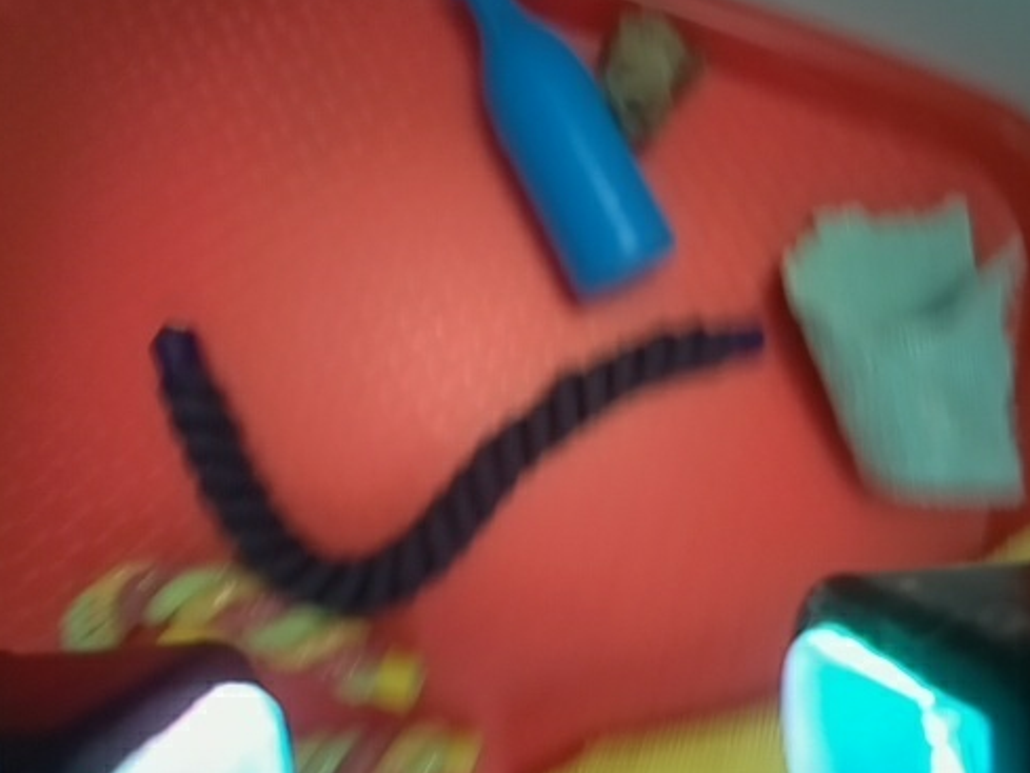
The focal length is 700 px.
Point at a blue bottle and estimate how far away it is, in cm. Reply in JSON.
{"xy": [561, 123], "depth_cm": 19.3}
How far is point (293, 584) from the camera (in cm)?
19.2
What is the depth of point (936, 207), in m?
0.235
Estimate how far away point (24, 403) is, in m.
0.195
